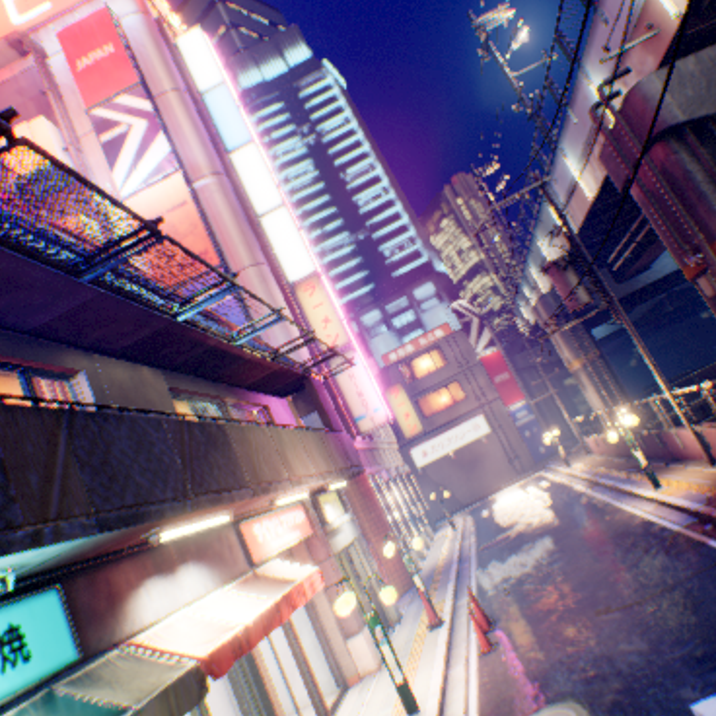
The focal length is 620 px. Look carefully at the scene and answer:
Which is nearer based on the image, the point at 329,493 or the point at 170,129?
the point at 329,493

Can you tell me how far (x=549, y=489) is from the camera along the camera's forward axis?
3166 centimetres

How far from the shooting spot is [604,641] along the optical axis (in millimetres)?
10169

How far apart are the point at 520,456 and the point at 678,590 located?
3649cm

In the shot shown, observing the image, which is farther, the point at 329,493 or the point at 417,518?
the point at 417,518

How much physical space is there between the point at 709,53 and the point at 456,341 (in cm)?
3446

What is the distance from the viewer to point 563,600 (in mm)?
13259

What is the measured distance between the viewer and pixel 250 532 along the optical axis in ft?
37.8

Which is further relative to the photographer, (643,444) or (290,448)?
(643,444)

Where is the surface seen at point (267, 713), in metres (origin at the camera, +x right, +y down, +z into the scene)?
(-1.39, 5.54, 10.34)

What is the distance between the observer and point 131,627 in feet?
24.2

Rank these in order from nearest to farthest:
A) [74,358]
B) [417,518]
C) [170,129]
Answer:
[74,358] < [170,129] < [417,518]

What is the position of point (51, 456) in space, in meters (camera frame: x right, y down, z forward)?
(-2.62, 0.82, 5.54)

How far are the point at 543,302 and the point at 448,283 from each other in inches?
1661

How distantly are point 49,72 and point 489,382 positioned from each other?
114 ft

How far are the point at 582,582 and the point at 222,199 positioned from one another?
19.6 meters

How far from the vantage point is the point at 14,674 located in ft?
18.2

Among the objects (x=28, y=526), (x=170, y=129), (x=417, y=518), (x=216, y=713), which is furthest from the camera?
(x=417, y=518)

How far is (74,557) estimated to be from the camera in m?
6.48

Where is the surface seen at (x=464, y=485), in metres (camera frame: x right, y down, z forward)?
(8.00, 9.27, 46.82)

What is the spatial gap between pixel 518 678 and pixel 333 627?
5.14 metres

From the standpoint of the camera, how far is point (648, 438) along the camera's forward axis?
22.8 m

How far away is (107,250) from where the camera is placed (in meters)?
7.63
